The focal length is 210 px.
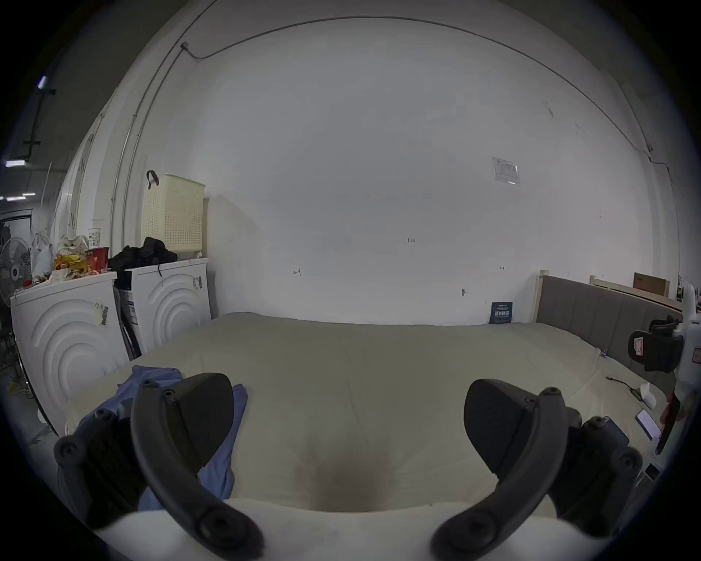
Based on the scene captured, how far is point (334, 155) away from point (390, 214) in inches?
18.67

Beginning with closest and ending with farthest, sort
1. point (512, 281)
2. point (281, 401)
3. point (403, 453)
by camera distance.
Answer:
point (403, 453) < point (281, 401) < point (512, 281)

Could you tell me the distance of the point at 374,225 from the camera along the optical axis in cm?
109.7

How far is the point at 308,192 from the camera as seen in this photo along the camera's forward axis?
110.2 centimetres

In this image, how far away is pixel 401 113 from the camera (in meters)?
0.974

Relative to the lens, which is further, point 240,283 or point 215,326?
point 240,283

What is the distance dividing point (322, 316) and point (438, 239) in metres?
0.803

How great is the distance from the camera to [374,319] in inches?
45.95

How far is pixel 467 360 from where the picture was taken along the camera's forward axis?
673 millimetres

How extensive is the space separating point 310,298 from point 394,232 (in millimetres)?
600

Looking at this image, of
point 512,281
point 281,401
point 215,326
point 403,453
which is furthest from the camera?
point 512,281

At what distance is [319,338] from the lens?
885 millimetres

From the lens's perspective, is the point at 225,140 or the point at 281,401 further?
the point at 225,140

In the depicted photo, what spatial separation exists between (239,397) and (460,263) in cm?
119.5

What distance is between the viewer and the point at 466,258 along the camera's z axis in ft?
3.524

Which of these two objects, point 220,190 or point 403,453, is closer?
point 403,453

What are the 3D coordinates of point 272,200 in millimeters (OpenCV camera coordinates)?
(-472, -487, 1127)

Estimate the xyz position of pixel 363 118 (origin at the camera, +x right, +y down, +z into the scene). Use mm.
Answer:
(78, -984, 1003)

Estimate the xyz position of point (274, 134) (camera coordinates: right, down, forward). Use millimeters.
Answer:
(-492, -952, 1063)

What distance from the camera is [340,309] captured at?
117.9cm

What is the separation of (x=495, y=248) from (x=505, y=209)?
10.44 inches

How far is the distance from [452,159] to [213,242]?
1.613 meters

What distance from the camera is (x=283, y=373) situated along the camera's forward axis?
600 millimetres
